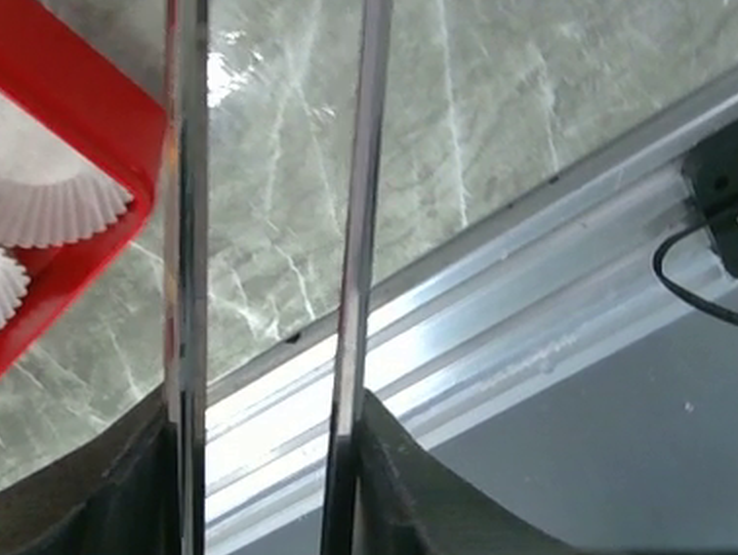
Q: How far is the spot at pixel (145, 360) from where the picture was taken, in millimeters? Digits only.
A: 328
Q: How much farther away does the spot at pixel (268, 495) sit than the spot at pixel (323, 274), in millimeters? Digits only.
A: 67
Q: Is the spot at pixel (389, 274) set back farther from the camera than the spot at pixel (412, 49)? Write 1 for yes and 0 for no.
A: 1
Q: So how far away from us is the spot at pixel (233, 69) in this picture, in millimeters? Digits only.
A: 265
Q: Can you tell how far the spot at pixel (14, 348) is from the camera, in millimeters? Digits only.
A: 255
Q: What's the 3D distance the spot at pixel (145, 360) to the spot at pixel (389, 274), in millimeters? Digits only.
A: 113
